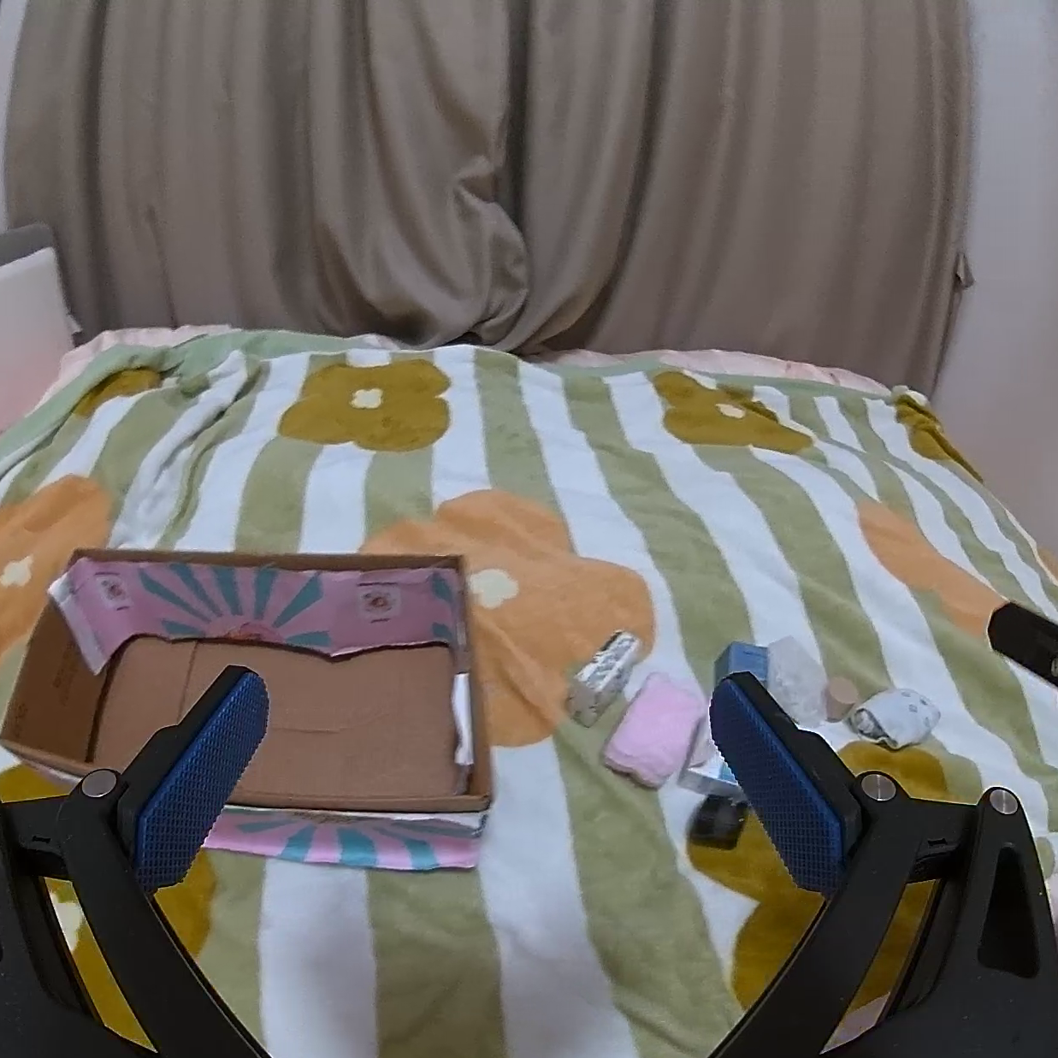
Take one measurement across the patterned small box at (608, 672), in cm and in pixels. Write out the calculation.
True size ≈ 7.6 cm
Opposite edges: (570, 714), (640, 639)
Size in the image = √((640 − 570)² + (714 − 639)²) = 103 px
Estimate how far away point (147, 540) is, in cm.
51.7
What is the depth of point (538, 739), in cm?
35.7
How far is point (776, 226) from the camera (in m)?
0.856
